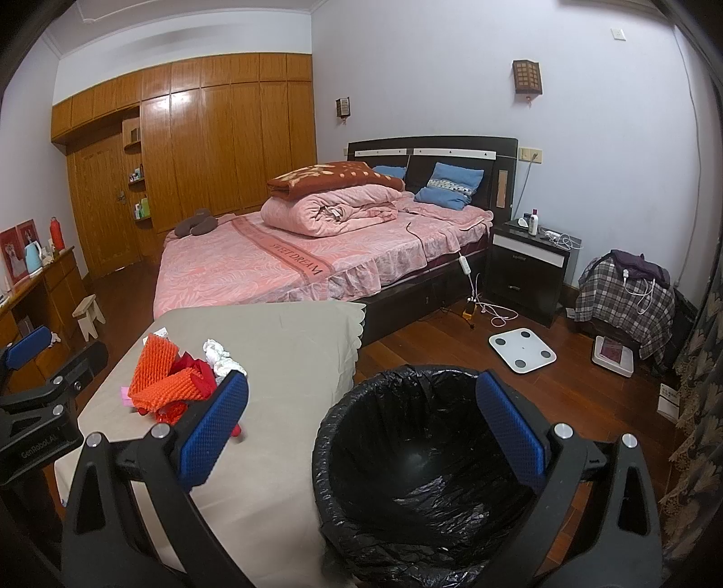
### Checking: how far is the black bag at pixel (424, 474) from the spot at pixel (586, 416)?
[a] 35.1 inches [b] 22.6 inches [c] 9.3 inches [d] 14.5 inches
a

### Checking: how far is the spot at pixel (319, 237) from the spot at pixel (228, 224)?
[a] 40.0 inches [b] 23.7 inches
a

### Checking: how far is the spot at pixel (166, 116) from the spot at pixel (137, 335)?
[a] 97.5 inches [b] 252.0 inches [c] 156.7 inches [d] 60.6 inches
a

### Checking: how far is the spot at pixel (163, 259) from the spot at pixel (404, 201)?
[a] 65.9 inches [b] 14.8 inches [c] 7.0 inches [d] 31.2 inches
a

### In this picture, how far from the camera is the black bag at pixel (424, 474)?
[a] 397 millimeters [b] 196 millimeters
a

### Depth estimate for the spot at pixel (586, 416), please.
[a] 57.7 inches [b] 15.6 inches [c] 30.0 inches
c

